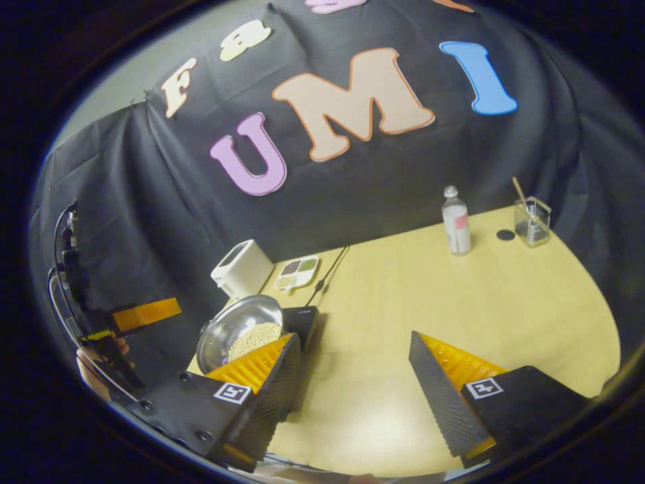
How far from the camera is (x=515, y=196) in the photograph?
473 mm

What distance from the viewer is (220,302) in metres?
1.000

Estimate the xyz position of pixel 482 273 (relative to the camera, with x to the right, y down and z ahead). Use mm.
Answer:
(357, 81, 386)

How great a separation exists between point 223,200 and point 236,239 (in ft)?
0.706

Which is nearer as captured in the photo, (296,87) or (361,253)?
(296,87)

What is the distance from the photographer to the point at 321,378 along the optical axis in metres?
0.357

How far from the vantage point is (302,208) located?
0.732 meters

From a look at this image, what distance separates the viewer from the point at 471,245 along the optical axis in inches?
18.83

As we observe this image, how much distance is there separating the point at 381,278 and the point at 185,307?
877 mm

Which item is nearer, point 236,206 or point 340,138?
point 340,138

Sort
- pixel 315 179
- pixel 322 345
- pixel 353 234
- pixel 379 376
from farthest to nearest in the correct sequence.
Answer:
pixel 353 234 > pixel 315 179 > pixel 322 345 > pixel 379 376

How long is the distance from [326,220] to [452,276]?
0.454m

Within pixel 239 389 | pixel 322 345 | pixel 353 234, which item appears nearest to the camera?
pixel 239 389

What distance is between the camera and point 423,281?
1.519 ft

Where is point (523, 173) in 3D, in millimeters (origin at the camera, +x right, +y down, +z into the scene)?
(597, -249, 410)

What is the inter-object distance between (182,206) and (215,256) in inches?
14.12

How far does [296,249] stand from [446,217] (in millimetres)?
586

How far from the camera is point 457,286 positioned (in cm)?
39.9

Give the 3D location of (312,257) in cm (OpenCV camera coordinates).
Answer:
(-3.8, 6.4, 77.9)

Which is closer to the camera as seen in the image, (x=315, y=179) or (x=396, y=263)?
(x=396, y=263)

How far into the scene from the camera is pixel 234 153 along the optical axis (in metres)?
0.674

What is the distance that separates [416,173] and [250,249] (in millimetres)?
653

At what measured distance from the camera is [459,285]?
399 mm
